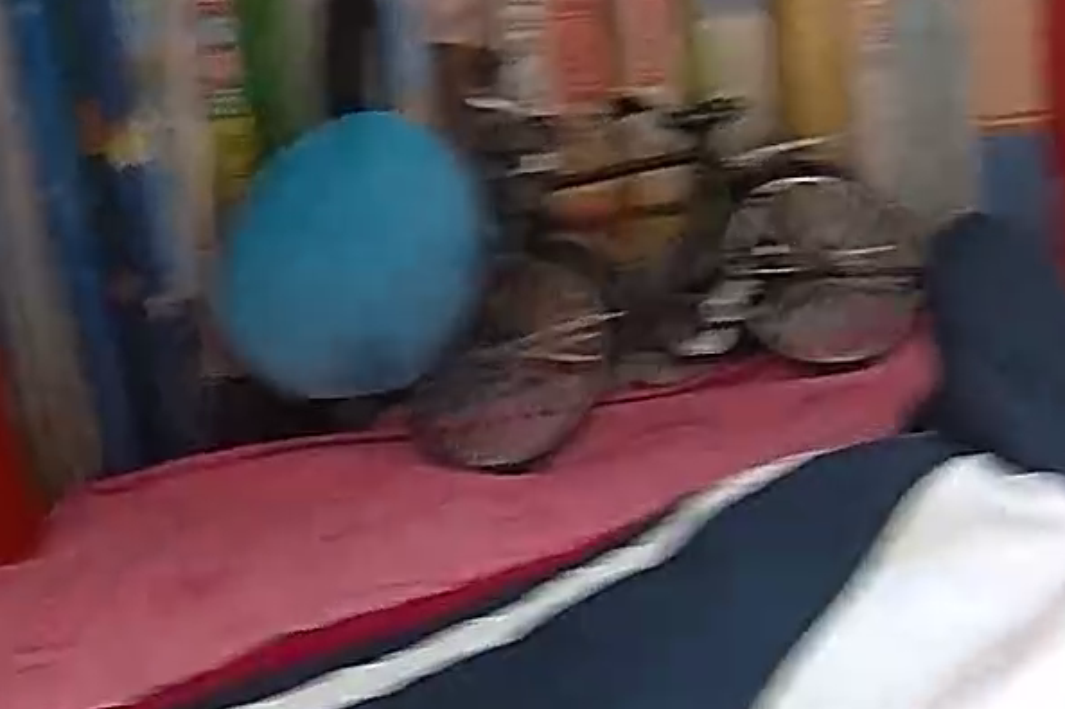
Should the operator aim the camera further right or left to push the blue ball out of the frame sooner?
right
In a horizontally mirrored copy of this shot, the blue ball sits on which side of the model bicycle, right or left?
right
